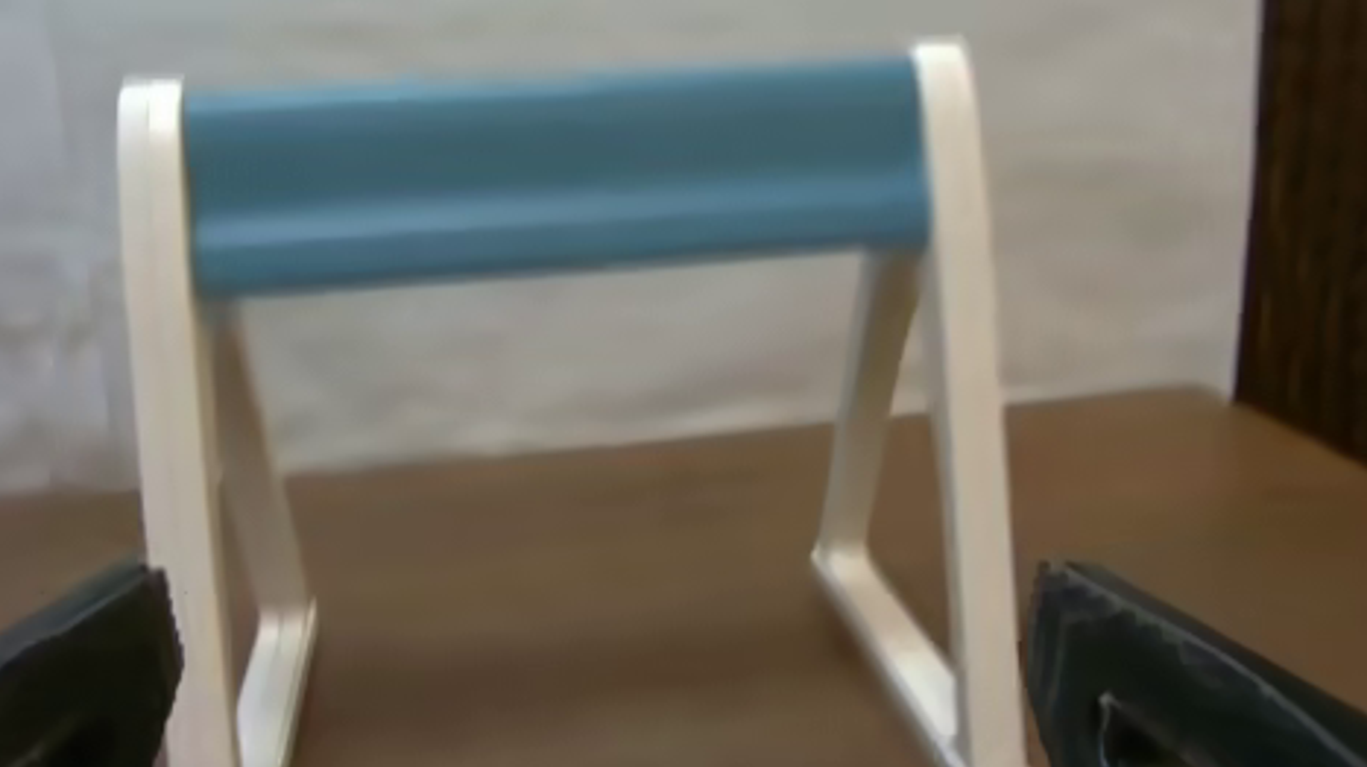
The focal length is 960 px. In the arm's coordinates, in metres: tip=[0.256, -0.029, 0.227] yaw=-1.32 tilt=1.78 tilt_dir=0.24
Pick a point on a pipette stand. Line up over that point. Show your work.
Pipette stand: at (545, 177)
Going straight down, the gripper lands: below the image
Gap right in the image ≈ -0.022 m
Gap up in the image ≈ 0.249 m
Image right, in the arm's axes = (cos(yaw), sin(yaw)) = (cos(-1.32), sin(-1.32)) = (0.248, -0.969)
Image up, in the arm's axes = (-sin(yaw), cos(yaw)) = (0.969, 0.248)
Move = gap right × image right + gap up × image up = -0.022 × (0.248, -0.969) + 0.249 × (0.969, 0.248) = (0.236, 0.083) m
New position = tip + move = (0.256, -0.029) + (0.236, 0.083) = (0.492, 0.054) m
Distance to move = √(0.236² + 0.083²) = 0.250 m
Lined up to begin with (within 0.02 m)? 0.250 ≥ 0.02, so no
